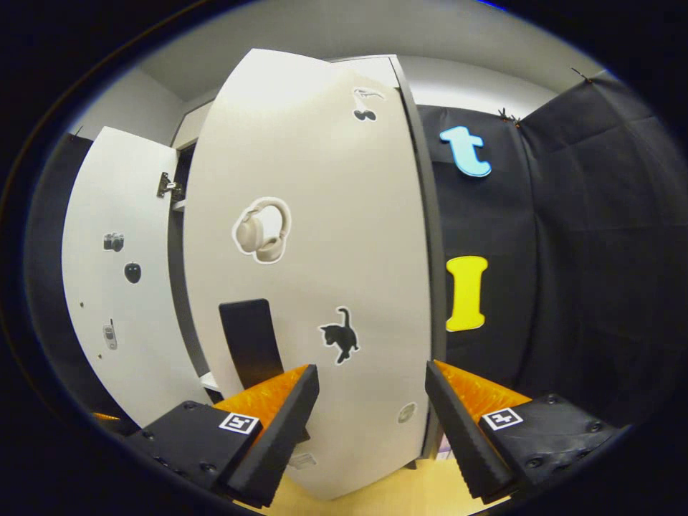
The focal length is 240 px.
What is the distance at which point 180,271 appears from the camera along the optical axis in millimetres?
411

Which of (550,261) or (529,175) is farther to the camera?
(529,175)

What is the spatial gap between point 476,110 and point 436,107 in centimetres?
21.8

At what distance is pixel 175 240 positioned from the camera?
402 millimetres

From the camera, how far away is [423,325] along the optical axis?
0.845ft

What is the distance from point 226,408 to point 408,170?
319mm

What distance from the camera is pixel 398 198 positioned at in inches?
10.34

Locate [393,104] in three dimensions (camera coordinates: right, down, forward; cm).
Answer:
(6.8, -27.2, 27.1)

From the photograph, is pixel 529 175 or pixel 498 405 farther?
pixel 529 175

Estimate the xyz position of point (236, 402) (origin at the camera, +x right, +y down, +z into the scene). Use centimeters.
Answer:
(-5.7, 8.1, 8.3)

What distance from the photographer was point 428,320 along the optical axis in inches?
10.15

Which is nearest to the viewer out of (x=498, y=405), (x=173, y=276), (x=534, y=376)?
(x=498, y=405)

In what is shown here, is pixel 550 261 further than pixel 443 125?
No

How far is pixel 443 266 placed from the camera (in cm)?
25.9

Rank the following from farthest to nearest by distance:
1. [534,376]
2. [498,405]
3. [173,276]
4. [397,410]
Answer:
[534,376] → [173,276] → [397,410] → [498,405]

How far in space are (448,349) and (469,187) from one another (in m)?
0.675

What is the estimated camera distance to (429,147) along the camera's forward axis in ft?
2.422

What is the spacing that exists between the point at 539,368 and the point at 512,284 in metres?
0.450

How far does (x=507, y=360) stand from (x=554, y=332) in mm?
245

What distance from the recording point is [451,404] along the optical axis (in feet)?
0.255

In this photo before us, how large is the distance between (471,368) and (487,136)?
1.103m

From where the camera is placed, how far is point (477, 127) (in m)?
0.715

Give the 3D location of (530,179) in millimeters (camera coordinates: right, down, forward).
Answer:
(776, -392, 667)
